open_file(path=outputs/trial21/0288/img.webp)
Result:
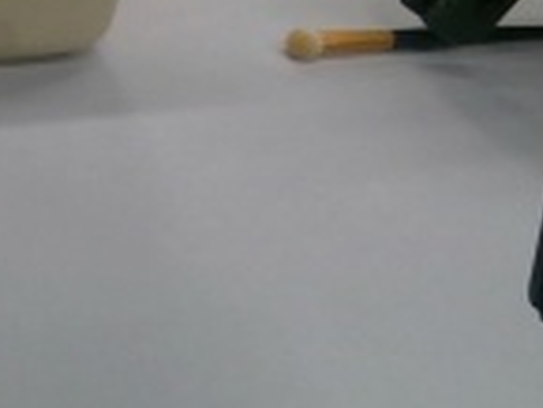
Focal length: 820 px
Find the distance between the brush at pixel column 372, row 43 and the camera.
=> 33.1 centimetres.
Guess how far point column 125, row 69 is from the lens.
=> 27.0 centimetres.
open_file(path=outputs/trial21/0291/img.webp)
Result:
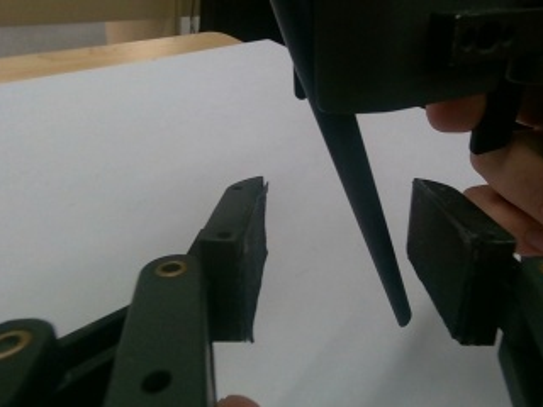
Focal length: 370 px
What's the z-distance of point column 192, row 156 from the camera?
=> 28.8 centimetres.
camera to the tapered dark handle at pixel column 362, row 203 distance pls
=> 8.4 centimetres.
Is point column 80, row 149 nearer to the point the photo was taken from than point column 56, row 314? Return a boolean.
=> False
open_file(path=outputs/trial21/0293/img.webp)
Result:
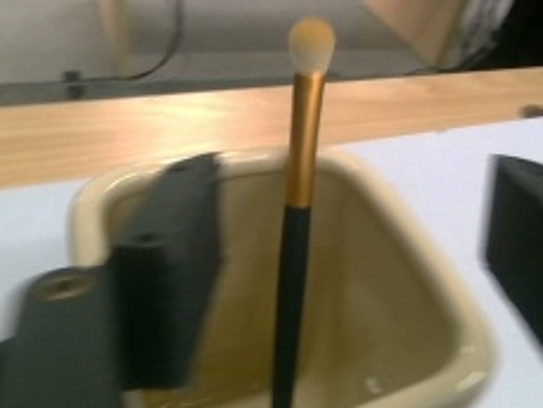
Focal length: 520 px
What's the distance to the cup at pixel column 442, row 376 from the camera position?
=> 10.2 centimetres.
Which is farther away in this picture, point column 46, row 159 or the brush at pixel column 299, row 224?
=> Point column 46, row 159.
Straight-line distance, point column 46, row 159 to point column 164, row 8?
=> 172.6 centimetres.
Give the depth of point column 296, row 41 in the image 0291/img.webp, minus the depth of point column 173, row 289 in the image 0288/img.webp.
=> -13.6 centimetres.
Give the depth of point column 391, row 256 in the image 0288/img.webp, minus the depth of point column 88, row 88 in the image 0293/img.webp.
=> -132.5 centimetres.
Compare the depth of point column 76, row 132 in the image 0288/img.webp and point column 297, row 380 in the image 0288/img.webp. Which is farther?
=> Point column 76, row 132 in the image 0288/img.webp.
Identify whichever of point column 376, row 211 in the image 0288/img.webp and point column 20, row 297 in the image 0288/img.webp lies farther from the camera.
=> Point column 376, row 211 in the image 0288/img.webp.
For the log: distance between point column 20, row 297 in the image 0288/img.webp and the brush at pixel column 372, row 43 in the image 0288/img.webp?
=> 19.7 centimetres.
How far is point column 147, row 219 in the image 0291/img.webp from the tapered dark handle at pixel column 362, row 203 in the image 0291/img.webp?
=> 17.5 centimetres.
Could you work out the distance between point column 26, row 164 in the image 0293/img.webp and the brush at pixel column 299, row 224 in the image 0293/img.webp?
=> 23.3 centimetres.
